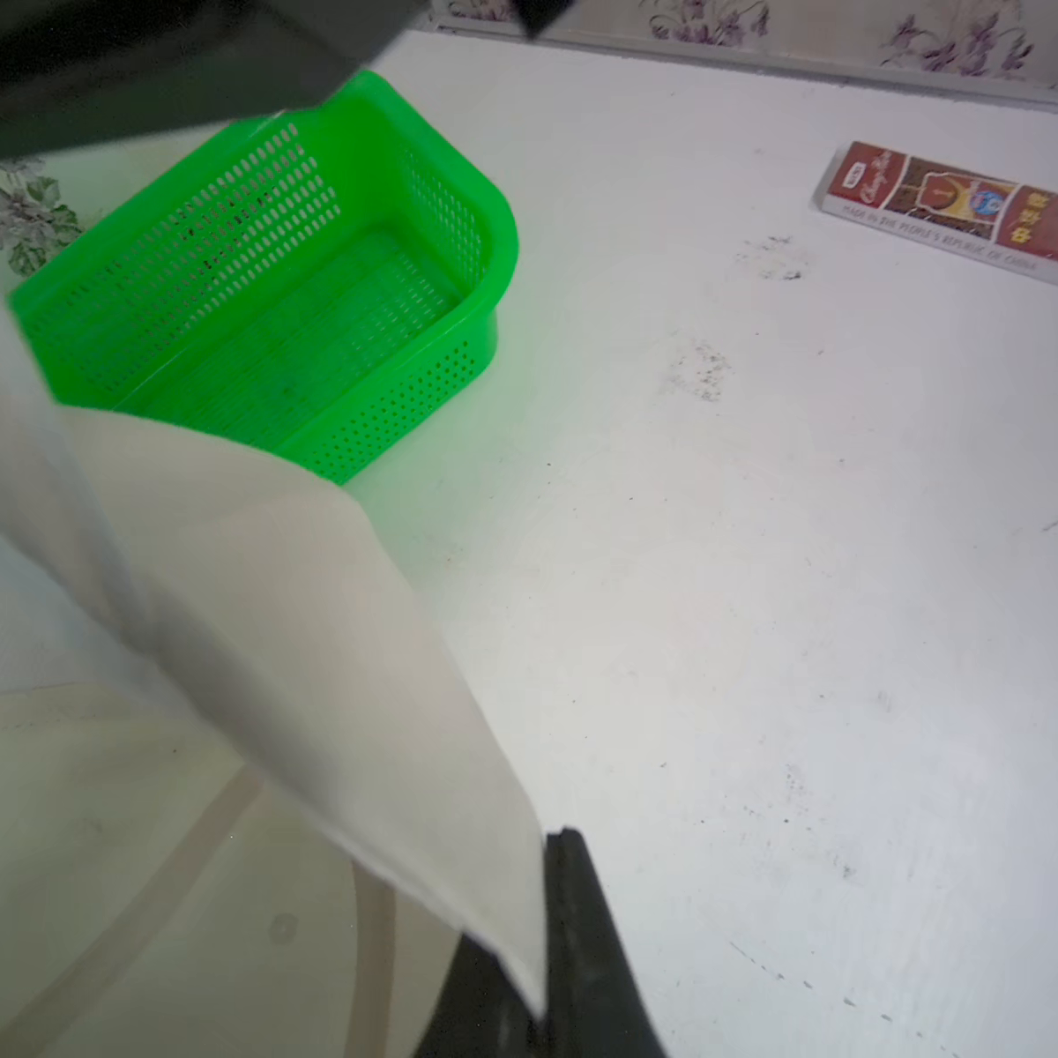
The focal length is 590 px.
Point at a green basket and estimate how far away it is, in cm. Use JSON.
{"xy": [274, 302], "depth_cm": 49.9}
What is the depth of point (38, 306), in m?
0.425
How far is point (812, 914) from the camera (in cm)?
29.5
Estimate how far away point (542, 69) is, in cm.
53.2
